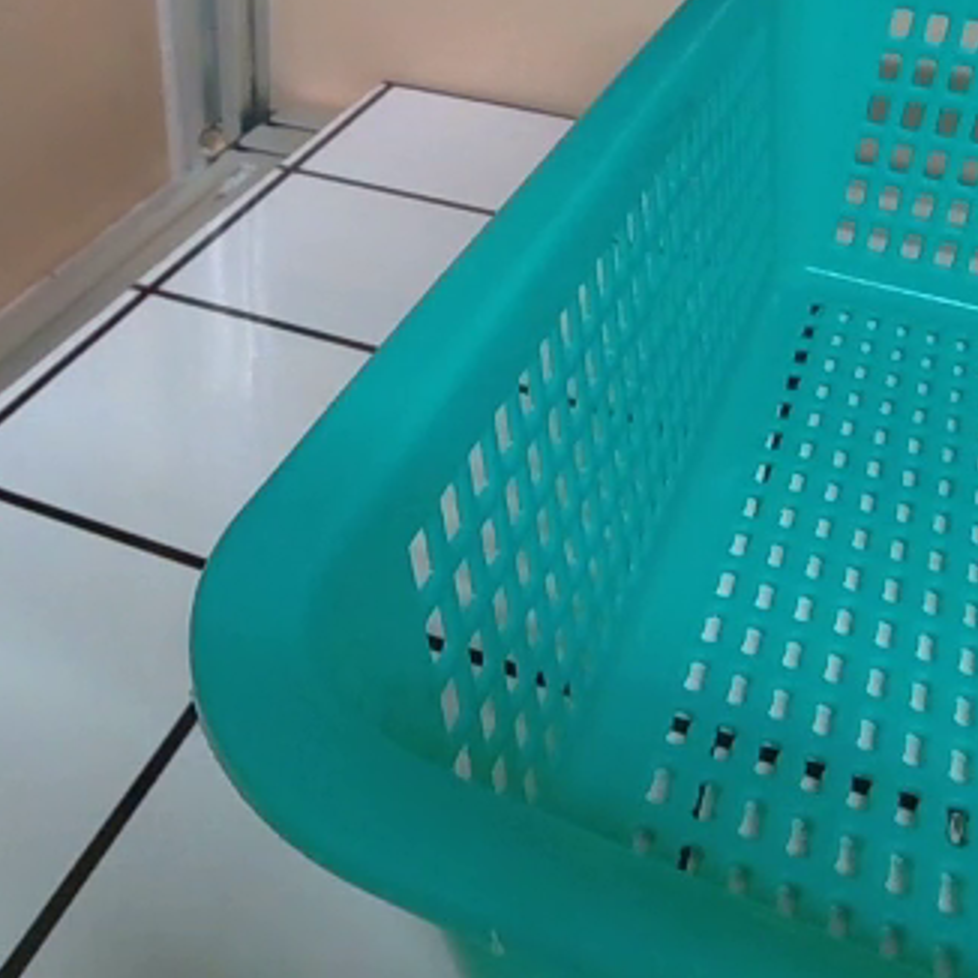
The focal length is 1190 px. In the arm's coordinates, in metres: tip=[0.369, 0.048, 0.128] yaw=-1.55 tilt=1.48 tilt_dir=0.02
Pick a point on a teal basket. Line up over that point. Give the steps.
Teal basket: pixel (898, 397)
Spot straight below the gripper: (424, 891)
Error right in the image: about 0.141 m
Error up in the image: about 0.221 m
Image right, in the arm's axes = (cos(yaw), sin(yaw)) = (cos(-1.55), sin(-1.55)) = (0.021, -1.000)
Image up, in the arm's axes = (-sin(yaw), cos(yaw)) = (1.000, 0.021)
Move = error right * image right + error up * image up = 0.141 * (0.021, -1.000) + 0.221 * (1.000, 0.021) = (0.224, -0.136) m
Goal = tip + move = (0.369, 0.048) + (0.224, -0.136) = (0.593, -0.088) m
Distance to move = sqrt(0.224^2 + (-0.136)^2) = 0.262 m
Lined up to begin with (within 0.02 m)? 0.262 >= 0.02, so no
